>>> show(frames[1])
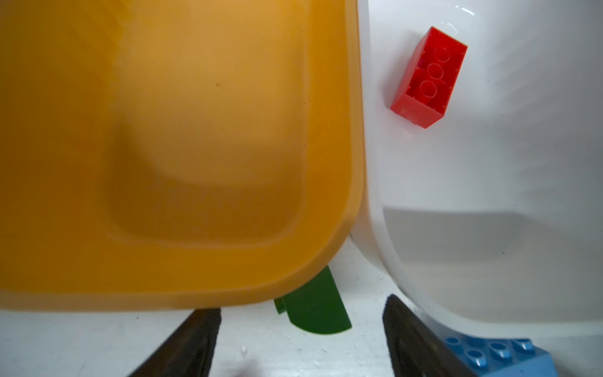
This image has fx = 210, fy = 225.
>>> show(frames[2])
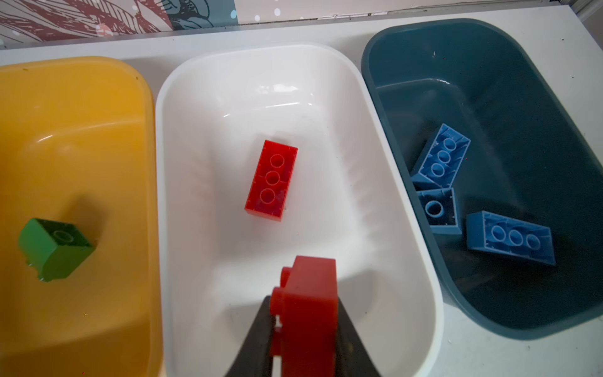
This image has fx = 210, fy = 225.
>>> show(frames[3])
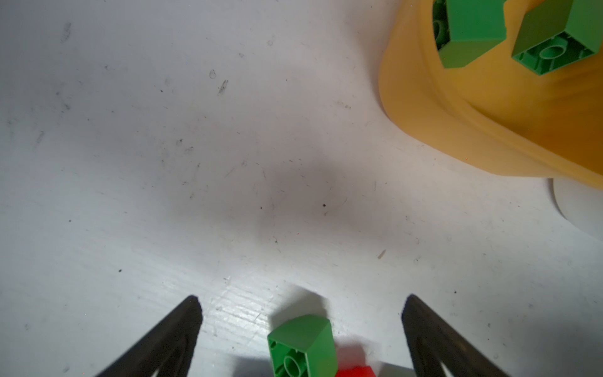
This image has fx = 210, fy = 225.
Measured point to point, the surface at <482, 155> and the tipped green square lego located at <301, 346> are 15 cm apart.
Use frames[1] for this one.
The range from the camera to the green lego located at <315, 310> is 11 cm.
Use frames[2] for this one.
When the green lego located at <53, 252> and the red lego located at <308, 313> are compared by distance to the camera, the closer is the red lego.
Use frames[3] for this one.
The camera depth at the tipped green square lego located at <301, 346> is 12 cm.
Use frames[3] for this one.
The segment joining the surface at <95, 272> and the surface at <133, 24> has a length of 15 cm.
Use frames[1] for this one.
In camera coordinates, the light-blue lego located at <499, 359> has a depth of 12 cm.
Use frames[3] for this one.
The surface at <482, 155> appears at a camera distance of 13 cm.
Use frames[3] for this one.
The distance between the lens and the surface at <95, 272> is 13 cm.
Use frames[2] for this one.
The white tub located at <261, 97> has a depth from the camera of 22 cm.
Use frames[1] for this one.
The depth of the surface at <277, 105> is 16 cm.
